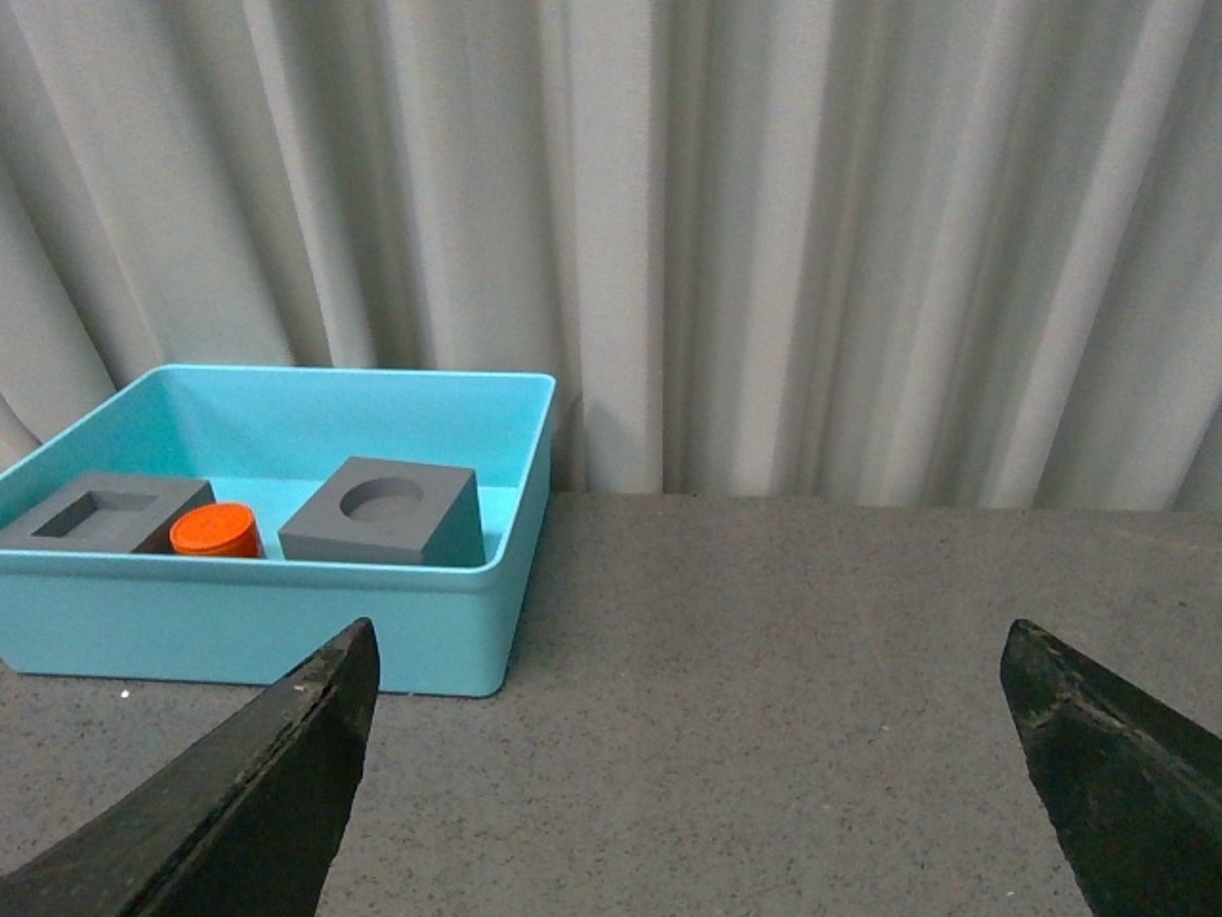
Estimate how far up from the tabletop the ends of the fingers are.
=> About 26.7 centimetres
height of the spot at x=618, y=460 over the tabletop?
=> About 2.6 centimetres
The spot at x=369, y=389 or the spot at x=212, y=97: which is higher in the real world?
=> The spot at x=212, y=97
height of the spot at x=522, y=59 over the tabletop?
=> About 31.5 centimetres
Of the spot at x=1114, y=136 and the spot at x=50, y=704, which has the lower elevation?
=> The spot at x=50, y=704
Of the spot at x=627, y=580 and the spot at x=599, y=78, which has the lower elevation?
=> The spot at x=627, y=580
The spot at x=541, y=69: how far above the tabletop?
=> About 30.9 centimetres
